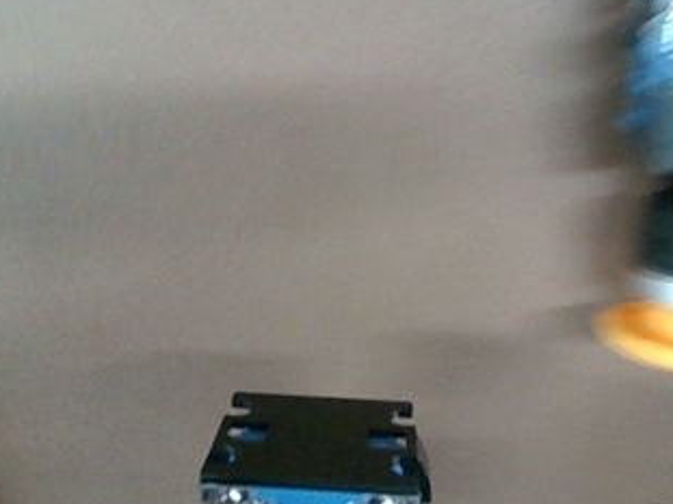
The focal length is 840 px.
Distance of pixel (310, 327) from camera < 0.1 m? No
How much distance lies between pixel (310, 327) and pixel (661, 3), point to point? They're about 0.099 m apart.
How far away does pixel (182, 405) sit from the point where this was shot? Somewhere near 0.199 m.
which is deeper pixel (609, 446) or pixel (661, 3) Pixel (609, 446) is the farther one.
